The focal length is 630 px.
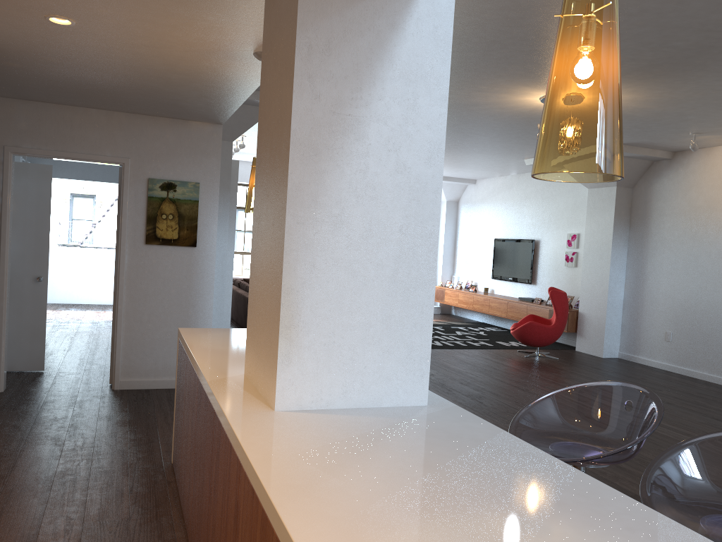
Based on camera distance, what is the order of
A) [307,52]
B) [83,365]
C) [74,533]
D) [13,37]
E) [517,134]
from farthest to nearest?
[517,134] > [83,365] > [13,37] > [74,533] > [307,52]

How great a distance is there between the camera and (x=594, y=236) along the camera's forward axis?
957 cm

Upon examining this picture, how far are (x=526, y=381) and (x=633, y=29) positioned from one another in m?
4.22

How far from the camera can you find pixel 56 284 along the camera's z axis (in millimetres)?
11625

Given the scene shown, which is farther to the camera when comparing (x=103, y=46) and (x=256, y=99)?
(x=256, y=99)

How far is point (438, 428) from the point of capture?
6.93 ft

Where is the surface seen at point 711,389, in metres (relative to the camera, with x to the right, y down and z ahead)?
(4.15, 1.41, 7.41)

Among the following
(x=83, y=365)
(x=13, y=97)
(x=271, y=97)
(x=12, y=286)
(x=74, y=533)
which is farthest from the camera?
(x=83, y=365)

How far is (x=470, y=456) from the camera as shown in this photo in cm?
184

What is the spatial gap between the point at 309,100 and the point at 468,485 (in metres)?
1.35

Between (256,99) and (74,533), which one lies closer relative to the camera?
(74,533)

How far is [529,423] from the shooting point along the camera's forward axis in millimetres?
2362

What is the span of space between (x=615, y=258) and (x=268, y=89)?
7.92 meters

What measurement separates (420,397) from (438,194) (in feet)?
2.56

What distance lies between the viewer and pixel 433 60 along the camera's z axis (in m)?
2.33

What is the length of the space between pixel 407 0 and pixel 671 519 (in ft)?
6.08

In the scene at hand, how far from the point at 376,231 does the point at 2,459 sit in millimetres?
3057

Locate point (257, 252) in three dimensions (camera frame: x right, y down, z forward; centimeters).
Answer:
(-43, -8, 260)

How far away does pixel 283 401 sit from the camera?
7.25ft

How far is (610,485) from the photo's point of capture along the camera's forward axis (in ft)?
13.4

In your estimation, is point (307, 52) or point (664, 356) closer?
point (307, 52)

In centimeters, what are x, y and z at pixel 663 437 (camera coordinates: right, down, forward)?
(256, 140, 528)

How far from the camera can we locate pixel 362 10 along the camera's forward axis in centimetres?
222
